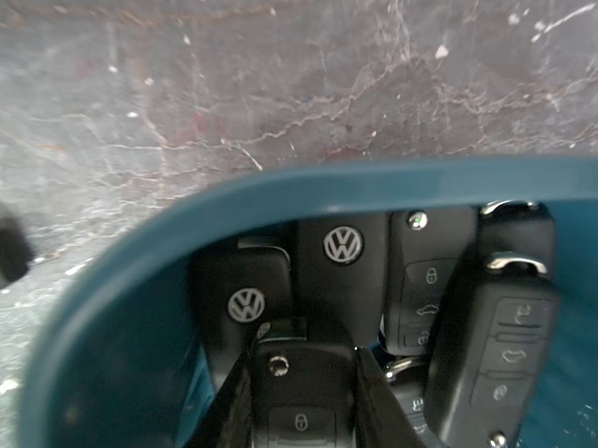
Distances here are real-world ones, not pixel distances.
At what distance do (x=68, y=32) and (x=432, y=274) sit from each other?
0.135 m

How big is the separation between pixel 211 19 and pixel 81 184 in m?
0.068

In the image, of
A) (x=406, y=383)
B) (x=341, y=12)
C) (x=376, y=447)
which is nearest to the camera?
(x=376, y=447)

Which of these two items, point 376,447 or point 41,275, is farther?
point 41,275

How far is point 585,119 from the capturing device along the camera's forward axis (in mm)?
102

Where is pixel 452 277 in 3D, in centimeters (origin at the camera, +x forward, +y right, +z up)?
(9.3, 5.4, -1.7)

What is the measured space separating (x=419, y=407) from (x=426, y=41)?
0.130m

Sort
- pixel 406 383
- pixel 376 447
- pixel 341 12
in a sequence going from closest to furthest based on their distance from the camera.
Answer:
pixel 376 447, pixel 341 12, pixel 406 383

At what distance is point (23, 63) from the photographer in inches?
3.22

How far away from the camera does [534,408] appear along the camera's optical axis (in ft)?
0.396

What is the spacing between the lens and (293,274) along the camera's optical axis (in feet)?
0.292

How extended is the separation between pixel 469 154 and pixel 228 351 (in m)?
0.112

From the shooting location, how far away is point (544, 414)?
11.7 cm

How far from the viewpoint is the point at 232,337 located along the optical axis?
9.2 cm

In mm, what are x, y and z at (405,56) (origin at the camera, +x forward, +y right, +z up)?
(90, 36, 54)

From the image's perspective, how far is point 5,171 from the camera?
9.1 cm

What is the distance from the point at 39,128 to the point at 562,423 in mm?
221

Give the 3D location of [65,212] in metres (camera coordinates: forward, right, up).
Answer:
(0.096, -0.083, 0.004)

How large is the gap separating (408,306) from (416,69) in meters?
0.078

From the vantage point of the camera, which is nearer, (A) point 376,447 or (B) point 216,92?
(A) point 376,447

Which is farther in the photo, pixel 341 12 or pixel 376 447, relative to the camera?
pixel 341 12

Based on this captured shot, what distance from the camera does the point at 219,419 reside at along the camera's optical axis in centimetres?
6.5

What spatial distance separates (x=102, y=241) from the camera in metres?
0.101
